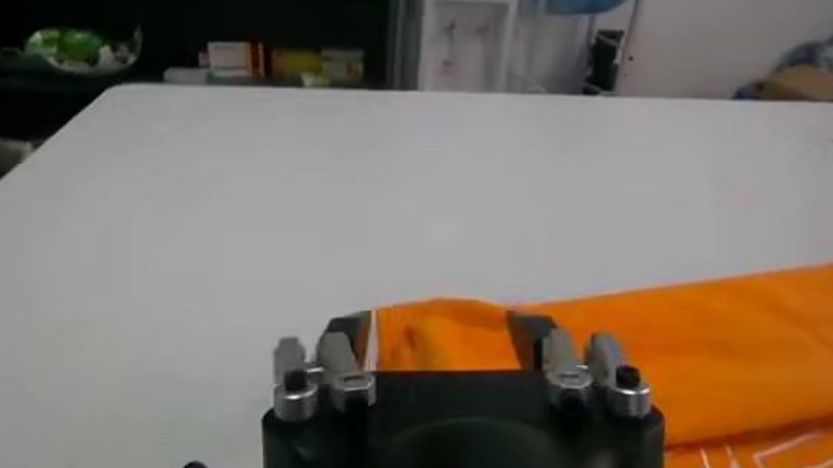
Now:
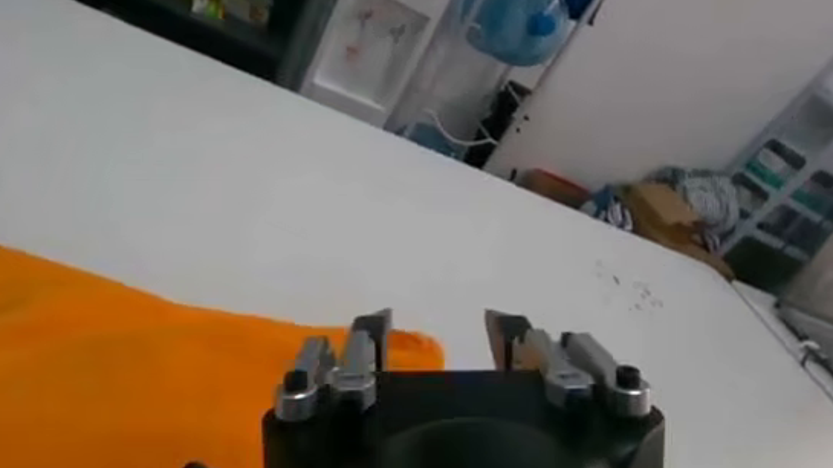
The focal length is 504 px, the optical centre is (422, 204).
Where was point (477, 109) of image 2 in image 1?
[576, 71]
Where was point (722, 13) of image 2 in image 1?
out of view
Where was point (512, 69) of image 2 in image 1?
[596, 19]
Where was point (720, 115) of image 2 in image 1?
out of view
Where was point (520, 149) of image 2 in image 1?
[632, 88]
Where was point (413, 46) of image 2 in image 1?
[501, 36]
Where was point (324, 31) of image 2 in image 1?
[420, 56]
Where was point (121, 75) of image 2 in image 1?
[355, 122]
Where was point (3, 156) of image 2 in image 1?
[339, 193]
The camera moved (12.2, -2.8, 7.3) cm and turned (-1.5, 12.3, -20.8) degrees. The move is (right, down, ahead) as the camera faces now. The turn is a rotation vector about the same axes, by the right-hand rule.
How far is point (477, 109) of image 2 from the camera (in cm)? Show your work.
Match in image 1: (576, 71)
Lens distortion: small
Corrected for the turn = (576, 71) rotated by (1.5, -12.3, 20.8) degrees = (503, 106)
Disparity in x = 503 - 477 = 26 px
Pixels from centre = 503 - 422 = 81 px
Depth = (focal length * move right - pixels from centre * move ahead) / disparity = (504 * 12.2 - 81 * 7.3) / 26 = (6148.8 - 591.3) / 26 = 5557.5 / 26 = 213.8 cm
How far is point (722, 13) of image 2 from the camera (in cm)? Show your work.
Match in image 1: out of view, so can't triangulate
Depth: about 201.0 cm
